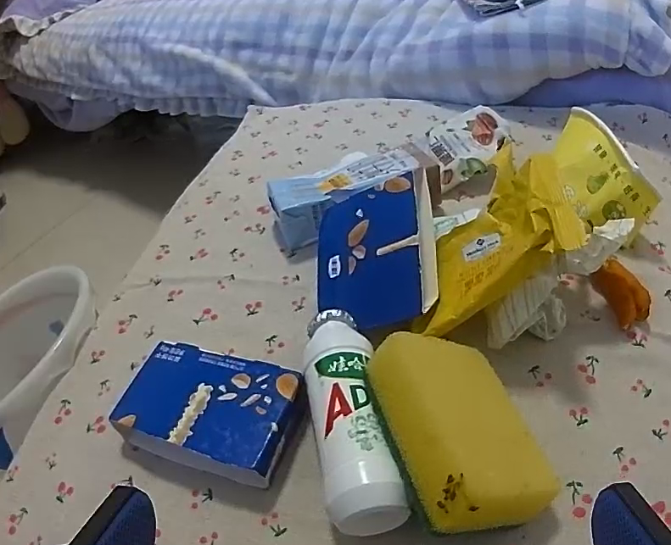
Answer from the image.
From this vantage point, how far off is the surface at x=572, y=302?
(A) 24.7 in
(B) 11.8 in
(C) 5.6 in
B
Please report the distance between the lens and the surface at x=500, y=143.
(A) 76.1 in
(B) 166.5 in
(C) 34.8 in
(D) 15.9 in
D
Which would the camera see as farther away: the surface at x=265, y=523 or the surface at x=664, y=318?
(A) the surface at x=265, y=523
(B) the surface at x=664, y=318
B
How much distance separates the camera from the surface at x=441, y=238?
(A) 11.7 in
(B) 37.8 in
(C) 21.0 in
A
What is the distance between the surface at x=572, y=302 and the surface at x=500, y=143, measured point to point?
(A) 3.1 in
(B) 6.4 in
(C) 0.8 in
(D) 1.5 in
B
